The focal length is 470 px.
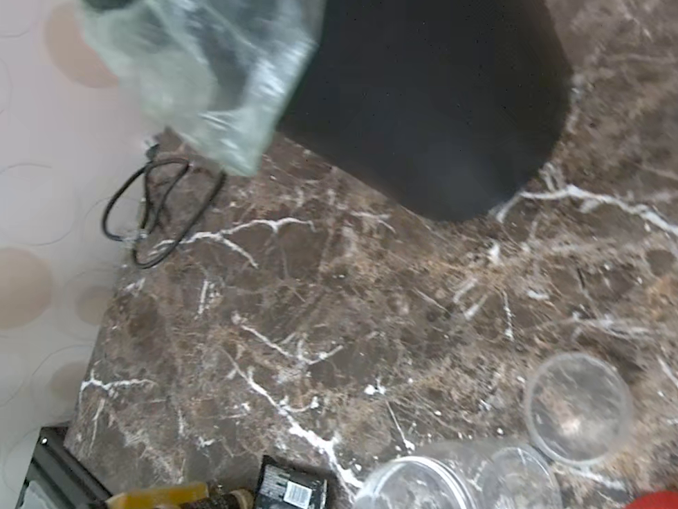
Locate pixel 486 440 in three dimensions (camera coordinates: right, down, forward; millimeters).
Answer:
(97, 114, 287)

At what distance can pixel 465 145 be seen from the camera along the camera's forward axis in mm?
280

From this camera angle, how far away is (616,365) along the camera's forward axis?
0.26 m

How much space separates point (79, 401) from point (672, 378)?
737 millimetres

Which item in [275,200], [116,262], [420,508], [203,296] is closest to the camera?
[420,508]

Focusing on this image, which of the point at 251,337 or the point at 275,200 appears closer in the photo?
the point at 251,337

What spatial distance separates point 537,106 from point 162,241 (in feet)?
1.73

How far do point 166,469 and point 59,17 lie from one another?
0.58 meters

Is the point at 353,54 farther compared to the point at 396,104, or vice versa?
the point at 396,104

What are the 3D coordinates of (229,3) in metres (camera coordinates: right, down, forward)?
(-0.032, -0.072, 0.156)

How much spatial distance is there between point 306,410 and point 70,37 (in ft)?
2.02

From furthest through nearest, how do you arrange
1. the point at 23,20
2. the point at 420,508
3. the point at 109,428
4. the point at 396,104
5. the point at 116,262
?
the point at 116,262
the point at 23,20
the point at 109,428
the point at 396,104
the point at 420,508

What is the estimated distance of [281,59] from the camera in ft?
0.51

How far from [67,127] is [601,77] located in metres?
0.71

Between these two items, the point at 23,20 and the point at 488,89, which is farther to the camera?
the point at 23,20

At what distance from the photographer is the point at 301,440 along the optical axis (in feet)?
1.39

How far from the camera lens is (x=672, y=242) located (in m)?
0.26

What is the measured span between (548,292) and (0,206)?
2.338 feet

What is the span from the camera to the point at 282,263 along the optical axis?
0.50 m

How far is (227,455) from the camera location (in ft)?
1.59

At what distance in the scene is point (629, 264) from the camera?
27.1 centimetres

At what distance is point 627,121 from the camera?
29.6 centimetres

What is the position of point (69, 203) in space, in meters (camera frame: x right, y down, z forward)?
(-0.376, -0.066, 0.762)
